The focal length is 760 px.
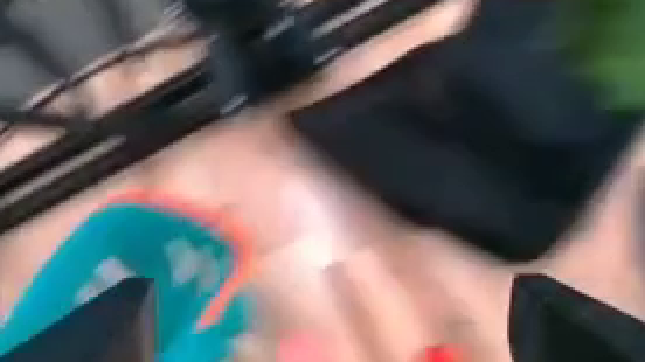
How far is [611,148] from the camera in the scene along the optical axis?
610 mm

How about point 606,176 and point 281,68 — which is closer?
point 606,176

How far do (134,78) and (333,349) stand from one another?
0.427 metres

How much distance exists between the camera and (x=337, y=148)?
0.693 metres

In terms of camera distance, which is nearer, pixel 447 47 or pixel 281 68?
pixel 447 47

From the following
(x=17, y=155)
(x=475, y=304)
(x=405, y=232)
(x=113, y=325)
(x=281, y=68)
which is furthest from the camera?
(x=17, y=155)

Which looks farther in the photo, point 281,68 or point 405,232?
point 281,68

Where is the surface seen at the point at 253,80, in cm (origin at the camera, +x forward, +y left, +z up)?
(77.3, 7.2, 10.3)

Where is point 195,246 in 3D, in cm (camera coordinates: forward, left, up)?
(62.9, 10.7, -5.5)

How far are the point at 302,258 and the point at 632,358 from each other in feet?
1.921

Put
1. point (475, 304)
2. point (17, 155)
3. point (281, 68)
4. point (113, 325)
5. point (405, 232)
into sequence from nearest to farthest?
point (113, 325), point (475, 304), point (405, 232), point (281, 68), point (17, 155)

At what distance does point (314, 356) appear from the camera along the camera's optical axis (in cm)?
60.4

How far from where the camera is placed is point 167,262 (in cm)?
66.4

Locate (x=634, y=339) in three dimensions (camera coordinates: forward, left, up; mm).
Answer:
(85, -34, -17)

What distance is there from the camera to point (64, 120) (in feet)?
2.392

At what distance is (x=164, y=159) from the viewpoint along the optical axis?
0.780 m

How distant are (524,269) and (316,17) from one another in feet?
1.190

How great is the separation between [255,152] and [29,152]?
273 millimetres

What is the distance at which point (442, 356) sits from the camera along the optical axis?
0.571 meters

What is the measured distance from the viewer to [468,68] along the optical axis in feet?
2.128

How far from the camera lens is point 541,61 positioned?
2.150 ft

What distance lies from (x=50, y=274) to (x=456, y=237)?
1.096 feet

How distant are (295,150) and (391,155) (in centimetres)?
10.8
